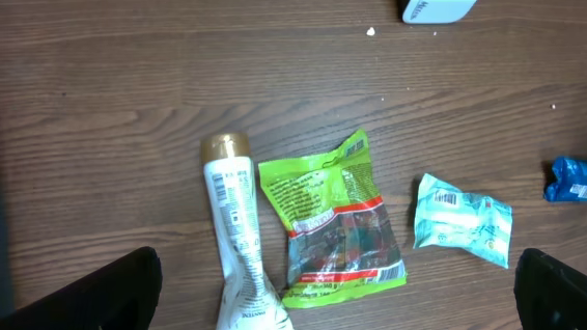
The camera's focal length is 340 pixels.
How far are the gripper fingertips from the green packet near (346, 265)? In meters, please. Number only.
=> 0.264
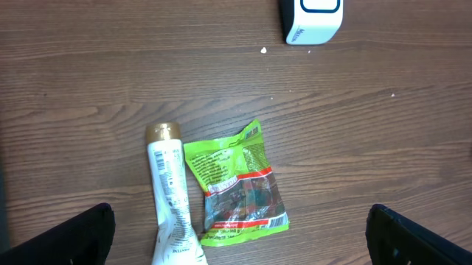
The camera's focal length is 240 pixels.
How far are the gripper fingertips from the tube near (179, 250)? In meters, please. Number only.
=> 0.250
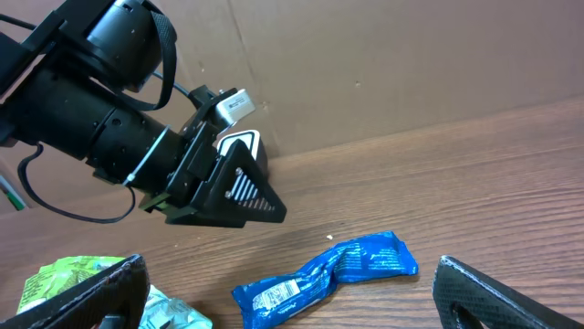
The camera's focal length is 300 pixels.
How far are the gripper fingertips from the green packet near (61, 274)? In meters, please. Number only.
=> 0.427
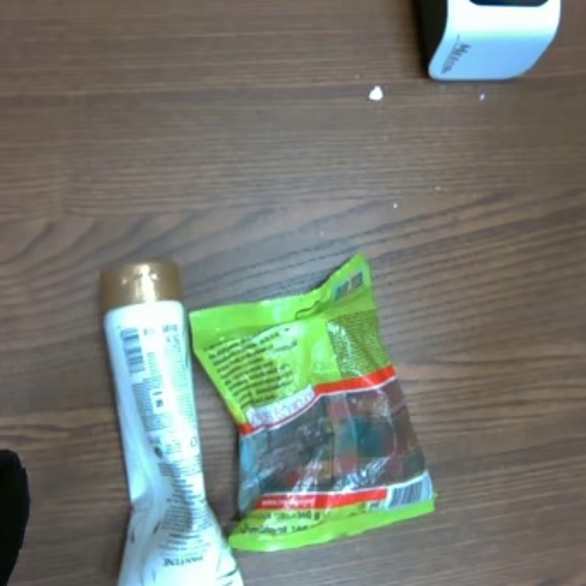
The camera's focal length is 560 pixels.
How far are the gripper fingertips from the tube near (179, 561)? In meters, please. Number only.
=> 0.250
